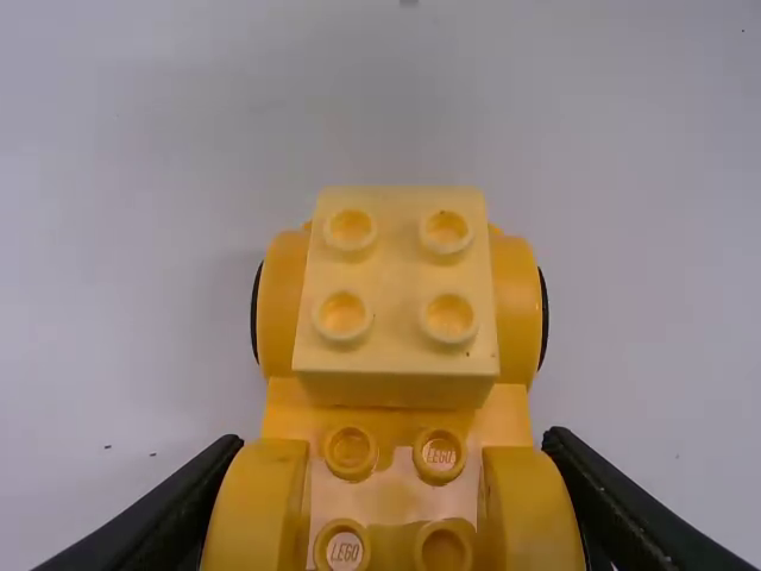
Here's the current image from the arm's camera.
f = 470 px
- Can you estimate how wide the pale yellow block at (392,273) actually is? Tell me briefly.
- To fit around the pale yellow block at (392,273), the fingers should spread 1.3 inches.
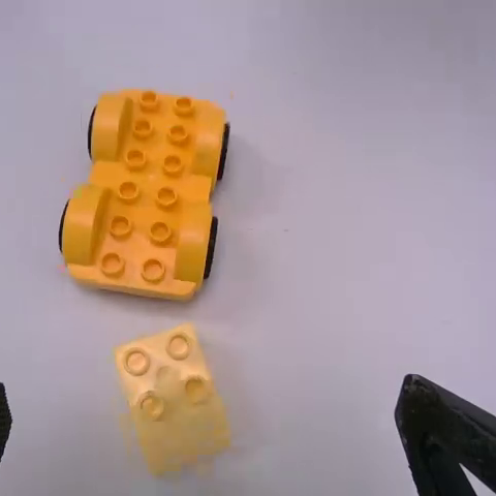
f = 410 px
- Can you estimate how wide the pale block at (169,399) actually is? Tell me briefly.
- To fit around the pale block at (169,399), the fingers should spread 1.2 inches.
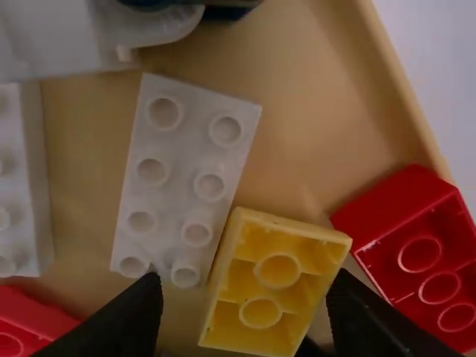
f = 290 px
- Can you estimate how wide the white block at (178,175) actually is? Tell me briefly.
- To fit around the white block at (178,175), the fingers should spread 1.2 inches.
